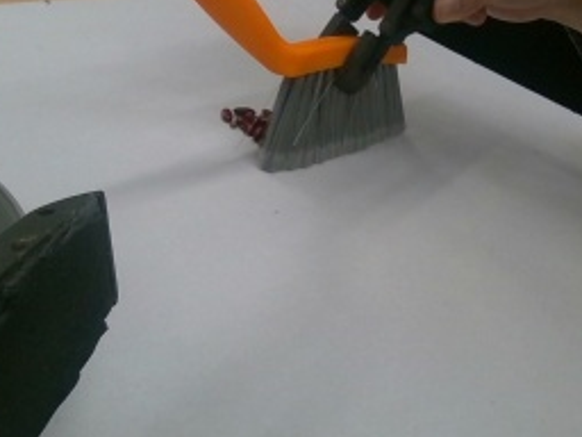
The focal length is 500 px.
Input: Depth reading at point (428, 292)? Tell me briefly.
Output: Maybe 26.2 centimeters.
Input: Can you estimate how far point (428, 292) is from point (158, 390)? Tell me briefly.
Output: Somewhere around 14.7 centimeters.
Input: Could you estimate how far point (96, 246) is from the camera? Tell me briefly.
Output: Close to 8.3 centimeters.
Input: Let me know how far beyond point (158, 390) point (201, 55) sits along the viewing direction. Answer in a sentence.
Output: Point (201, 55) is farther by 21.9 centimeters.
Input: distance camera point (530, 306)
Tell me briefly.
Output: Maybe 27.6 centimeters.
